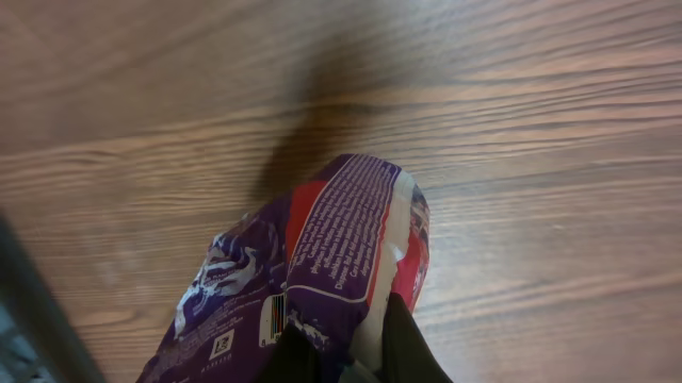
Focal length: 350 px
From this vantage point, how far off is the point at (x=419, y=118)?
23.1 cm

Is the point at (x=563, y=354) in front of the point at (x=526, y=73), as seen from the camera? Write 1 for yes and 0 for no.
0

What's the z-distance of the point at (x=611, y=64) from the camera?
20.6 cm

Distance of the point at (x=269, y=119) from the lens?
24.1 cm

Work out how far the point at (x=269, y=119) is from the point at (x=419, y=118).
10.3 cm

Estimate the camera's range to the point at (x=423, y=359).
6.1 cm

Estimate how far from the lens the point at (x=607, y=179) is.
23.4 cm

